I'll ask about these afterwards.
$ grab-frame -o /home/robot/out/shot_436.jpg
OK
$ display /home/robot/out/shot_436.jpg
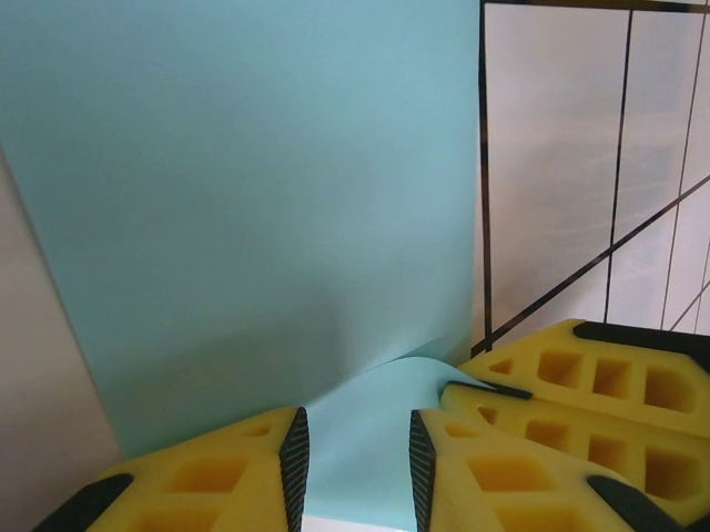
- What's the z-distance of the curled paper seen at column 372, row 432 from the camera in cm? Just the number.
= 11.5
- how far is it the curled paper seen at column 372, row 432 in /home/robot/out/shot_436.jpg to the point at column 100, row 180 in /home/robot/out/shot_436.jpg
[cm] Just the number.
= 8.7
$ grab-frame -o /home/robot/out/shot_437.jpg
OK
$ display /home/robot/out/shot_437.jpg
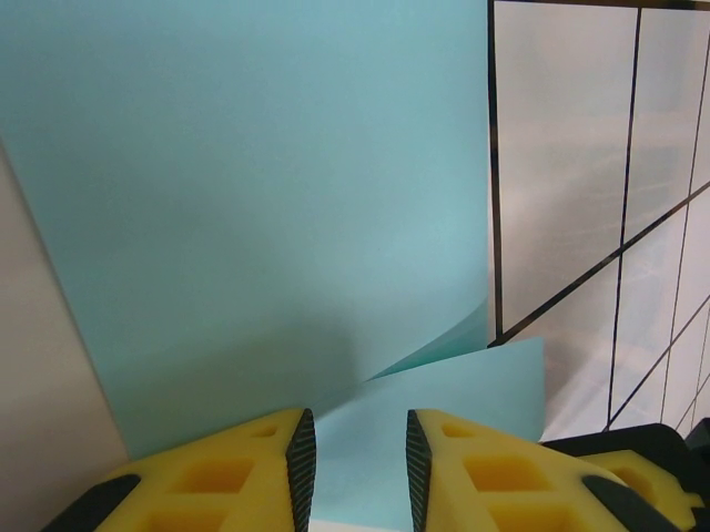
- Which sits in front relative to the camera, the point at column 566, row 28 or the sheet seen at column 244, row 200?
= sheet seen at column 244, row 200
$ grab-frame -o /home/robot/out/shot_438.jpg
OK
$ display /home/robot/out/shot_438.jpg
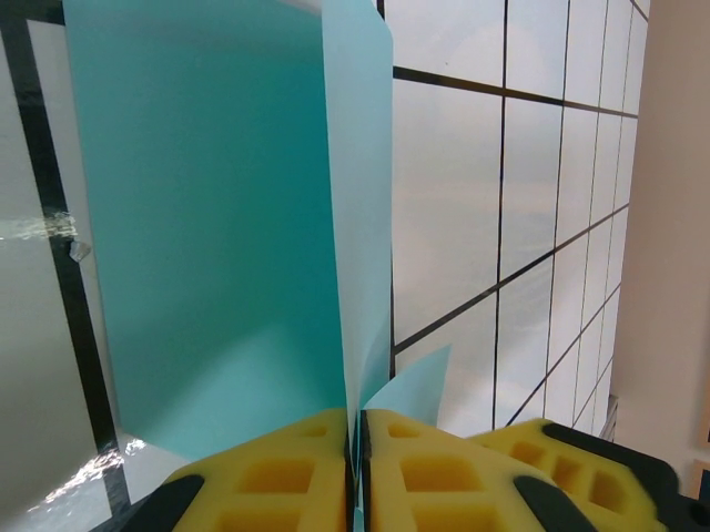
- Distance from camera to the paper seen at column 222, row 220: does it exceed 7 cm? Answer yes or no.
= Yes.
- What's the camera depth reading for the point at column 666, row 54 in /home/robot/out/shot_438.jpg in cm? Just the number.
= 52.9
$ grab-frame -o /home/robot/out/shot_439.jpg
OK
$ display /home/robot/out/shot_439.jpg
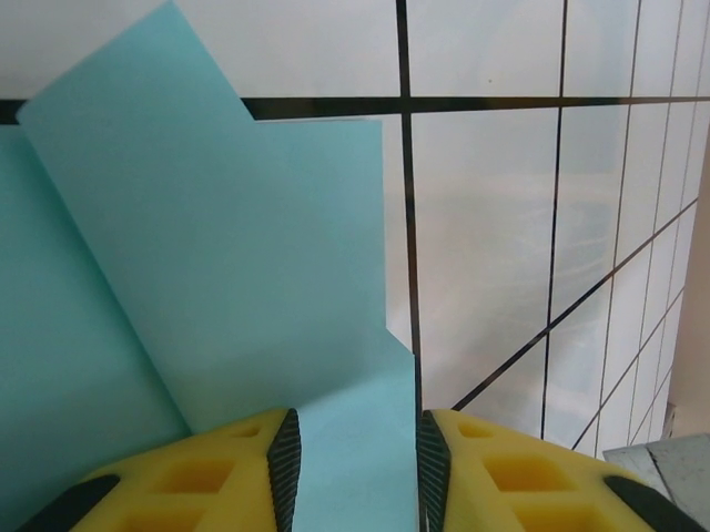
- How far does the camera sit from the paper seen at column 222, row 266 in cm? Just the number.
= 7.9
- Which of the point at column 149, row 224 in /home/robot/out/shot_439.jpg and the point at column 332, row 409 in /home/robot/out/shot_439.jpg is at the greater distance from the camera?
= point at column 332, row 409 in /home/robot/out/shot_439.jpg
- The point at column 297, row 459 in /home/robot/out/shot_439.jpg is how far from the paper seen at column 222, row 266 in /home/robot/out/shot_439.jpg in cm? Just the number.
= 4.9
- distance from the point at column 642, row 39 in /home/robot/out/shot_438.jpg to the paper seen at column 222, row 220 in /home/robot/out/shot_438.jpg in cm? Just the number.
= 55.0
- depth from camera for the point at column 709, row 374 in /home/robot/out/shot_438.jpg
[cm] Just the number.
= 57.9
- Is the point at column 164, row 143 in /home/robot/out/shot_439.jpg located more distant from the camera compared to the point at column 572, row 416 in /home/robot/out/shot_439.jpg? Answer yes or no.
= No.
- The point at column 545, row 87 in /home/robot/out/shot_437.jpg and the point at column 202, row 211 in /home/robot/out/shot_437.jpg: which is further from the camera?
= point at column 545, row 87 in /home/robot/out/shot_437.jpg
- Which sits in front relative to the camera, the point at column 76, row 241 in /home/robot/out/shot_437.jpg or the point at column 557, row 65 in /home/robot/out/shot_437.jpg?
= point at column 76, row 241 in /home/robot/out/shot_437.jpg
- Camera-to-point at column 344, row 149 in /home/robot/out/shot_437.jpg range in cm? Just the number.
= 8.9
